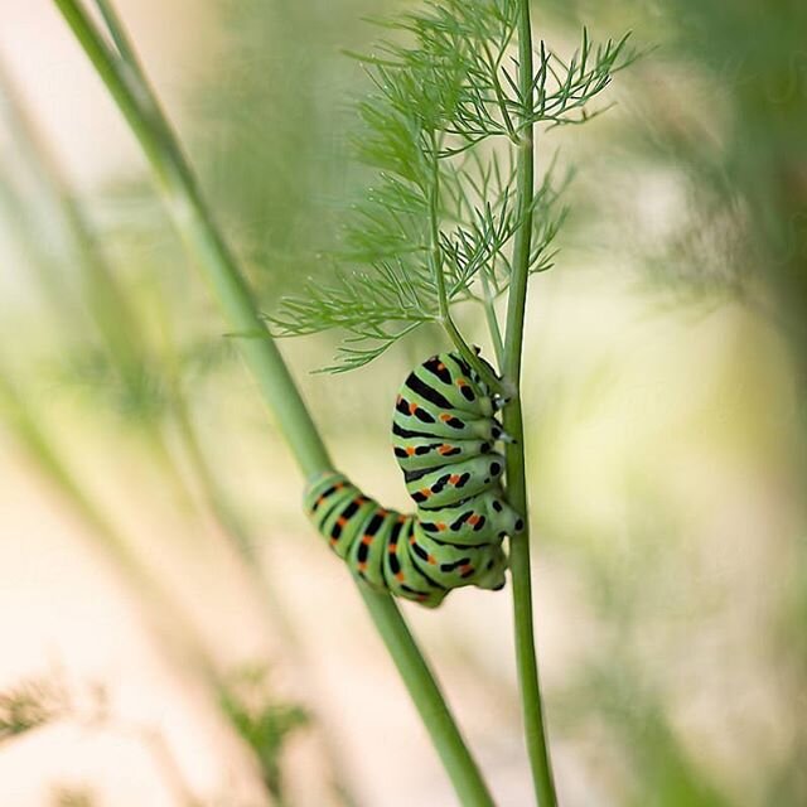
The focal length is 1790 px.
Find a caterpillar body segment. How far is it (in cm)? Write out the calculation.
Pixel: (436, 487)
Endpoints: (394, 593), (469, 368)
Apparent size = √((469 - 394)² + (593 - 368)²) = 237 px
Physical size ≈ 2.2 cm
Distance = focal length · physical size / apparent size = 1790 · 2.2 / 237 = 16.6 cm
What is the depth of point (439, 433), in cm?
16.2
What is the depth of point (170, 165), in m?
0.175
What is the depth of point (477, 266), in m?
0.160
